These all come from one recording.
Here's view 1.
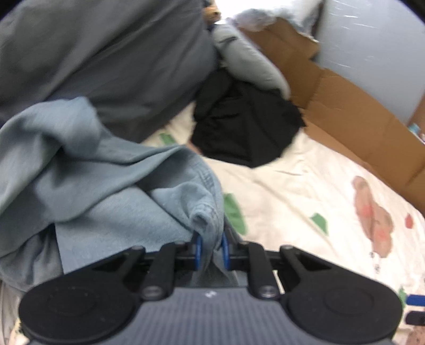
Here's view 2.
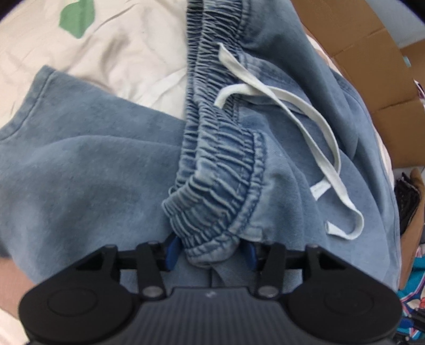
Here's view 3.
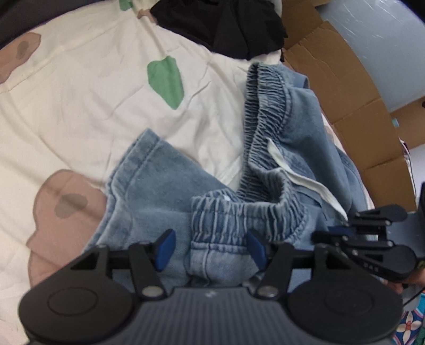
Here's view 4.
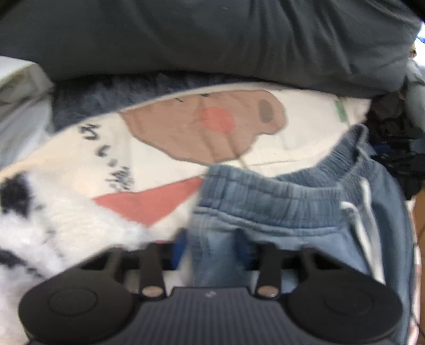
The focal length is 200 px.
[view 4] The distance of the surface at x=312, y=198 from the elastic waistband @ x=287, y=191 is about 2.5 centimeters.
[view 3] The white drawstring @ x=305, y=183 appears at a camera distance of 21.4 centimeters.
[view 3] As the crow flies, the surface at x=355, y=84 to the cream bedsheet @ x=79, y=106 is 64.9 centimeters.
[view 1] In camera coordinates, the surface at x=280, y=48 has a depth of 46.8 centimeters.
